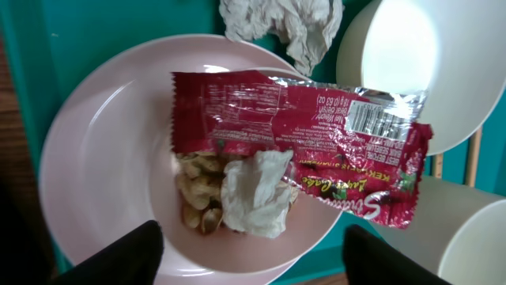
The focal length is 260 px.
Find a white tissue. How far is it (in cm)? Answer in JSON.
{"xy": [255, 200], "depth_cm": 12.4}
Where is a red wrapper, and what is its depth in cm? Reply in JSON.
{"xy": [245, 113], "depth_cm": 11.6}
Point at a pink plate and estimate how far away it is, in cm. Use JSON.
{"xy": [107, 190], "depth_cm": 15.9}
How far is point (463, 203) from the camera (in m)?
0.153
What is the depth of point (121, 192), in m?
0.163
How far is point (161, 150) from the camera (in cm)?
16.4
